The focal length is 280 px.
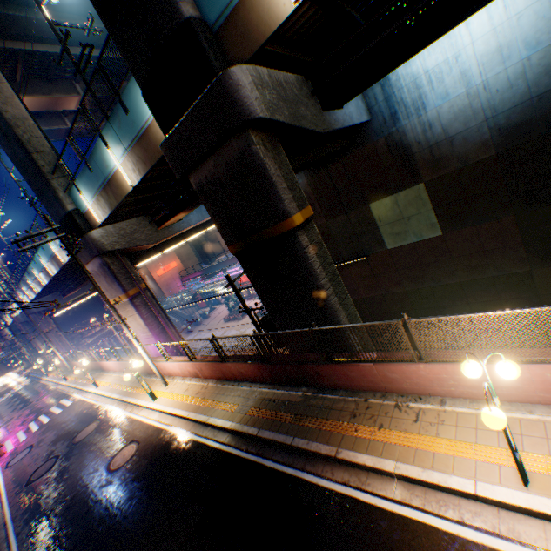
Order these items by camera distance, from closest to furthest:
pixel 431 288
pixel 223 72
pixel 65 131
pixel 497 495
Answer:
pixel 497 495 → pixel 223 72 → pixel 431 288 → pixel 65 131

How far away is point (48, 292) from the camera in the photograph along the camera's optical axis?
37616 millimetres

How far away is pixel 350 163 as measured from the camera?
15.9 metres

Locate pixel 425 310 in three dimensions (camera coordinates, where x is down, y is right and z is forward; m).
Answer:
(2.22, 9.51, 17.76)

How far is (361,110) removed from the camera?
13.5m

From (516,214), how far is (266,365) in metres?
13.4

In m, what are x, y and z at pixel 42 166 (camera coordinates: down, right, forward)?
(-6.28, -13.48, 16.00)

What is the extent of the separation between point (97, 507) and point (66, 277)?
3040 cm

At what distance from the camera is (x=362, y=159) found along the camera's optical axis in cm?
1543

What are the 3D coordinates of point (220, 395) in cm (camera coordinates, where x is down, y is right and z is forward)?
(488, -223, 1133)

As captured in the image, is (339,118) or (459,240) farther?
(459,240)

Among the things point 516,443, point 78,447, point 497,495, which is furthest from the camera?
point 78,447

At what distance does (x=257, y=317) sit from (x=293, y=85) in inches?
354

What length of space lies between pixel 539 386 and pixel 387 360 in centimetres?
271

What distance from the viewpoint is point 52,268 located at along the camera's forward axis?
25666 millimetres

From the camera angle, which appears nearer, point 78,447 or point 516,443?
point 516,443

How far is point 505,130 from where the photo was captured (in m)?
11.9

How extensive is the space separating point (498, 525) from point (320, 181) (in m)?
16.2

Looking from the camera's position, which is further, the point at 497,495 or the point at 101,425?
the point at 101,425

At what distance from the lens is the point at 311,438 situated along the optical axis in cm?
732

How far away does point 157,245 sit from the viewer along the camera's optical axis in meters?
20.7

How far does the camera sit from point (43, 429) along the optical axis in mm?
18723

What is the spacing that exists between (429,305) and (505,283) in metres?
3.99
